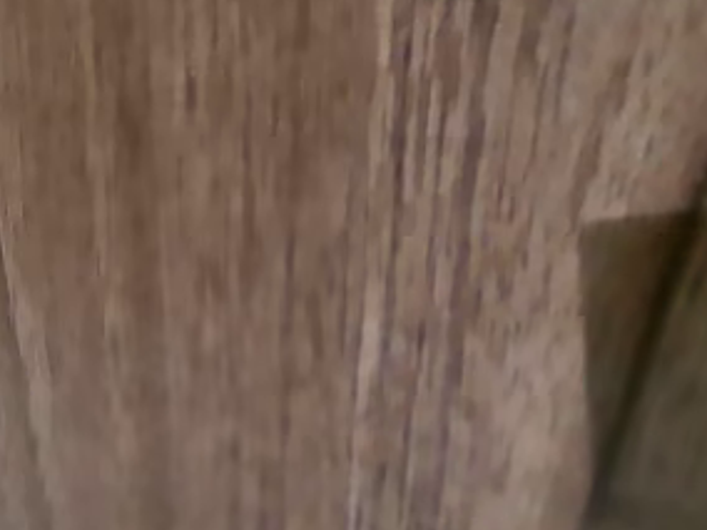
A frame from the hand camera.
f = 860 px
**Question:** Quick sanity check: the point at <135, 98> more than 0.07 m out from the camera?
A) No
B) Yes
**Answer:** B

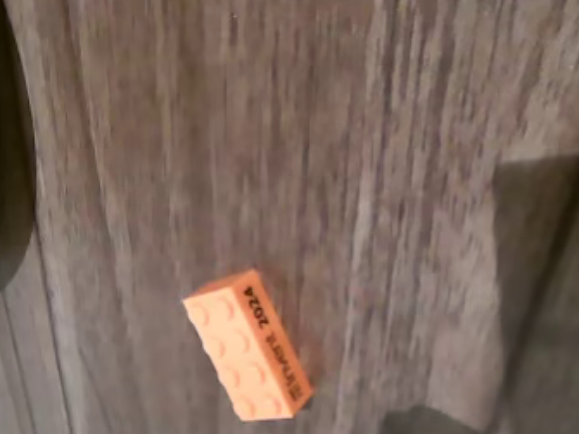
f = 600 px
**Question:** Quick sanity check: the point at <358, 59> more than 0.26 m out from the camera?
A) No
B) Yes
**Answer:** A

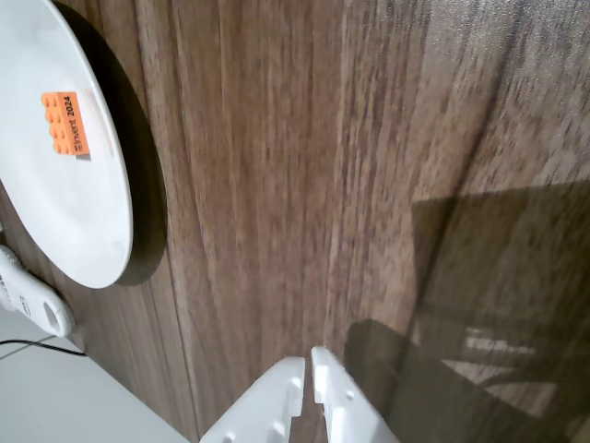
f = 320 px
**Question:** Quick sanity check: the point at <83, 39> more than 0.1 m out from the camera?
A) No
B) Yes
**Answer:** B

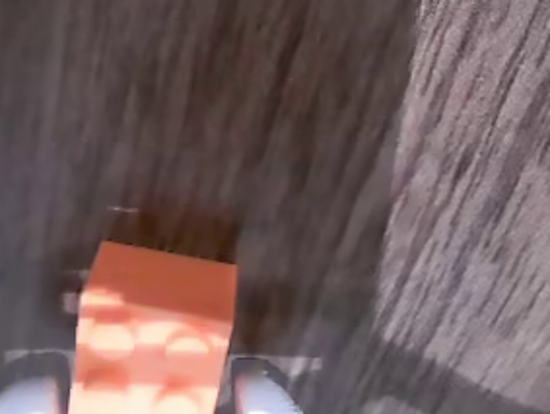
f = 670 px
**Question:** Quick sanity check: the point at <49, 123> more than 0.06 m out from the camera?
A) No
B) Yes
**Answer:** B

